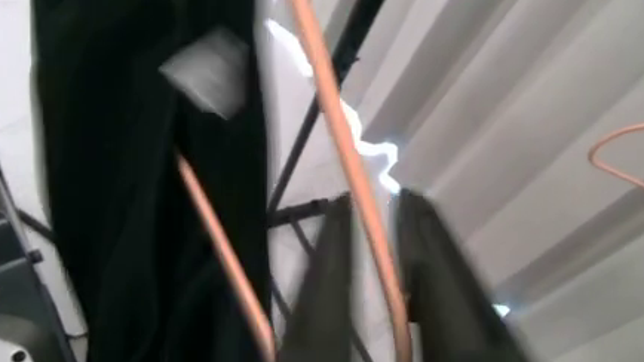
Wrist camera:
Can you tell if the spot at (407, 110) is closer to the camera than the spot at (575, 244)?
no
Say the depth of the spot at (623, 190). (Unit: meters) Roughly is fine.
0.99
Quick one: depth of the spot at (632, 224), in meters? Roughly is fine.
0.98
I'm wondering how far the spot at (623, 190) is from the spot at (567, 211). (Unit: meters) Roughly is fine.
0.14
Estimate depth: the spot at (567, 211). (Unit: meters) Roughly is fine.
1.10
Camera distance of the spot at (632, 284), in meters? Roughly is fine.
1.00
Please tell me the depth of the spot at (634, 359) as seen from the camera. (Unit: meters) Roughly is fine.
1.01
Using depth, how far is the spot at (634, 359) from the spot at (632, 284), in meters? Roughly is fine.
0.18
